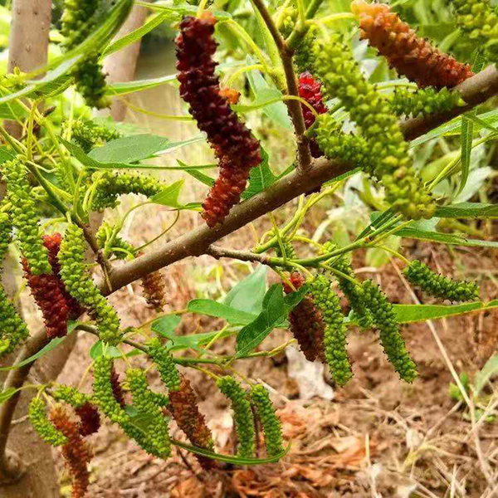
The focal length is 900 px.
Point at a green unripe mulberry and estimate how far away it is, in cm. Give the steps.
Location: (373, 128)
Edge pixels: (326, 41), (426, 217)
Span in pixels = √((426 - 326)² + (217 - 41)²) = 202 px
Actual span ≈ 8.0 cm
Depth = focal length · actual span / span in pixels = 900 · 8.0 / 202 = 35.6 cm
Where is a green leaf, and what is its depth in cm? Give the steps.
Location: (130, 148)
Edge pixels: (88, 156), (170, 142)
Span in pixels = √((170 - 88)² + (156 - 142)²) = 83 px
Actual span ≈ 4.2 cm
Depth = focal length · actual span / span in pixels = 900 · 4.2 / 83 = 45.5 cm
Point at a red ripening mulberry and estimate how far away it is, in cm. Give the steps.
Location: (214, 116)
Edge pixels: (191, 17), (234, 204)
Span in pixels = √((234 - 191)² + (204 - 17)²) = 192 px
Actual span ≈ 8.0 cm
Depth = focal length · actual span / span in pixels = 900 · 8.0 / 192 = 37.5 cm
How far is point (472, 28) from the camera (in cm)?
35.7
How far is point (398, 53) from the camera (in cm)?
37.0
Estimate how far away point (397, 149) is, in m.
0.354
